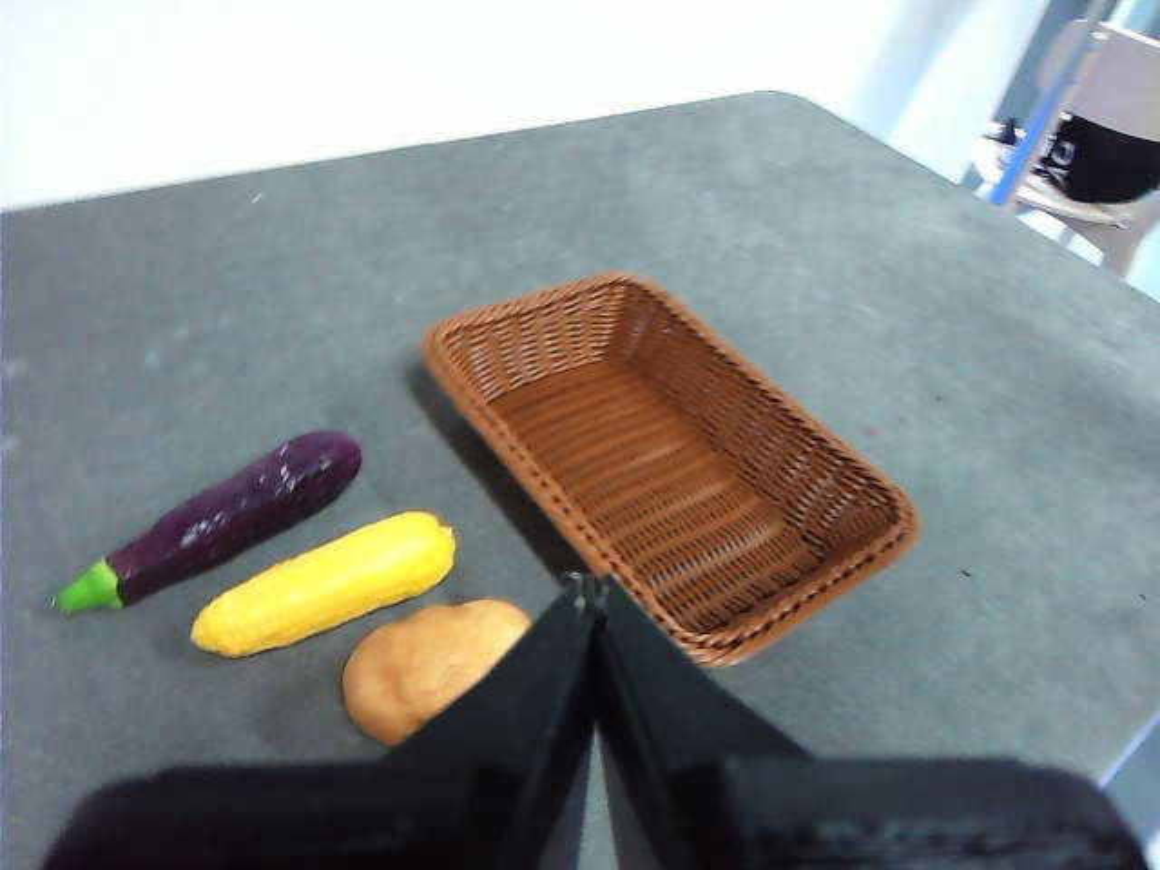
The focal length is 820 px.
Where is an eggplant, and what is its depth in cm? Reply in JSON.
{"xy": [225, 517], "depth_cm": 44.6}
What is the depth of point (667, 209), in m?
0.832
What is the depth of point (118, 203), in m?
0.682
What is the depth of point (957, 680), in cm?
48.0
